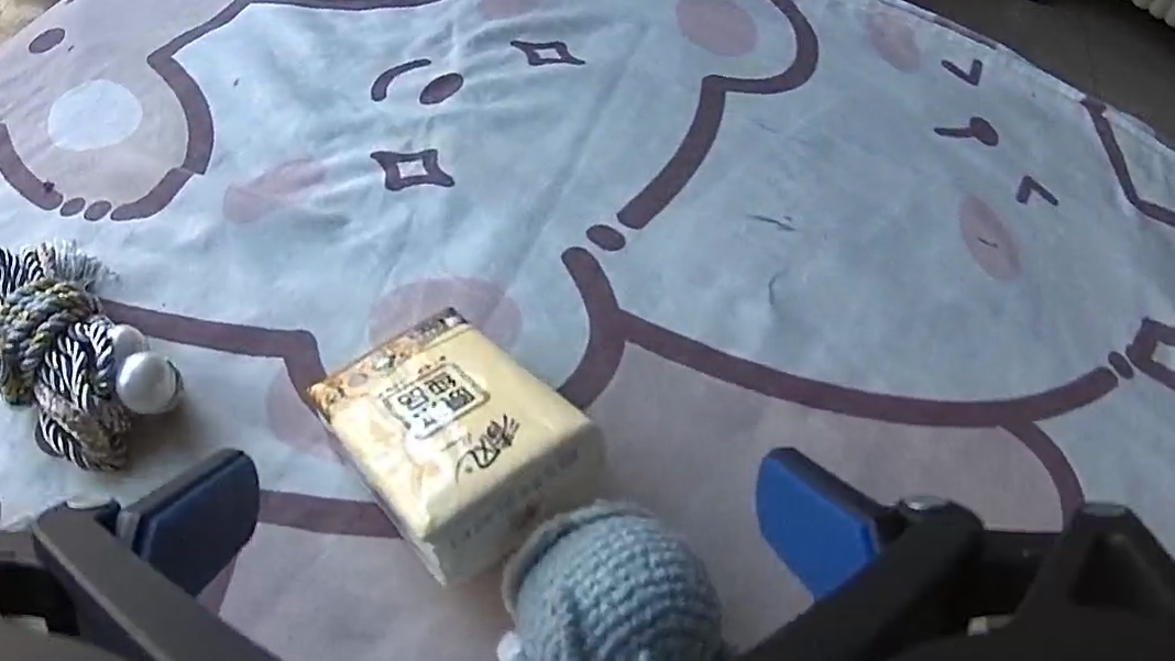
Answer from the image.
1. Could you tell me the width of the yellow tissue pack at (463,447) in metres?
0.051 m
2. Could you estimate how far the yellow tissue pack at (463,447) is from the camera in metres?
0.197 m
